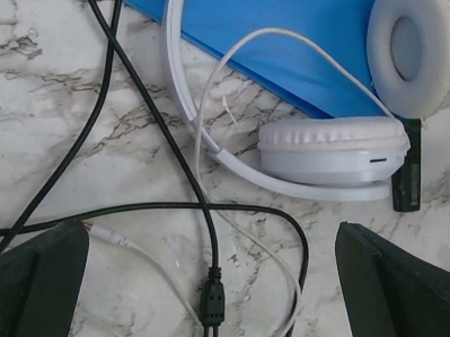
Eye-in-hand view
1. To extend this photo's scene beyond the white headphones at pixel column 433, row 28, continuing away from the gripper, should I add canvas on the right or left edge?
Right.
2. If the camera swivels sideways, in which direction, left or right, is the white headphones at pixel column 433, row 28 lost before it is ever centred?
Left.
